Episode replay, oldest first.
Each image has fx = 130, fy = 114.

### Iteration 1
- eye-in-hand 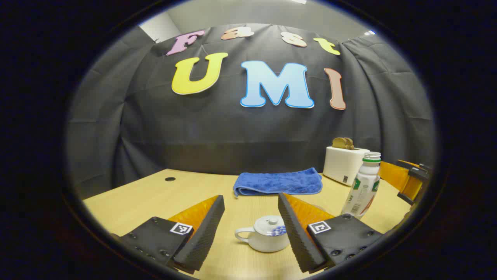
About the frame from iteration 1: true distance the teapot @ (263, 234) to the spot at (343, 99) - 94.7 cm
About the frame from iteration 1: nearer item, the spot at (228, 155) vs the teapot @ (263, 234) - the teapot @ (263, 234)

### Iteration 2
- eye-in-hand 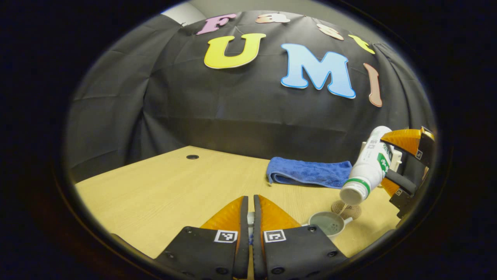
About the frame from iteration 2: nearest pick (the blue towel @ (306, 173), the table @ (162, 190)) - the table
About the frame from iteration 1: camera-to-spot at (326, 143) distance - 67.4 cm
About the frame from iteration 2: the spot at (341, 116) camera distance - 52.8 cm
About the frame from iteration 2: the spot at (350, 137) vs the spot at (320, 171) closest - the spot at (320, 171)
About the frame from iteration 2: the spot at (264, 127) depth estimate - 62.0 cm
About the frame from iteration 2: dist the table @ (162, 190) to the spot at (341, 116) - 82.6 cm
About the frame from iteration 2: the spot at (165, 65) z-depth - 55.6 cm
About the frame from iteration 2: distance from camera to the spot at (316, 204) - 26.7 cm
